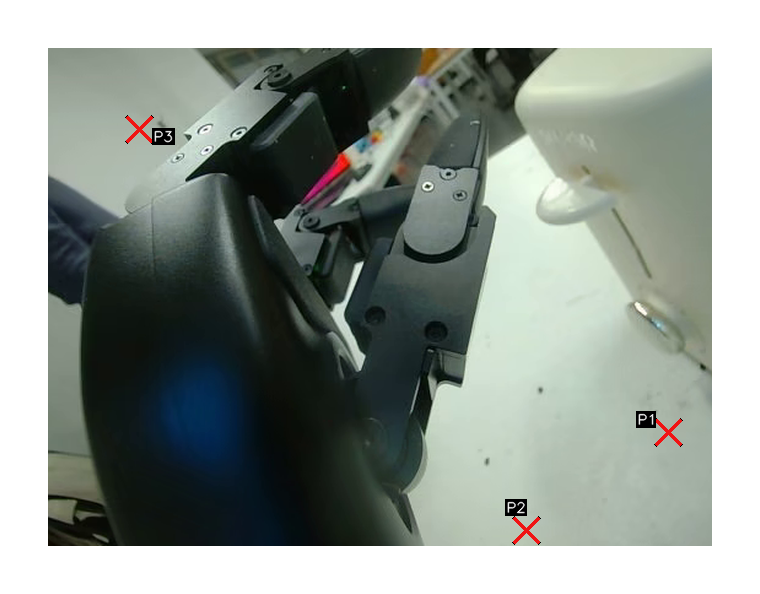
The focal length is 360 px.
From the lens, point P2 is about 8.8 inches away.
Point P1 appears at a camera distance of 8.1 inches.
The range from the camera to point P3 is 83.7 inches.
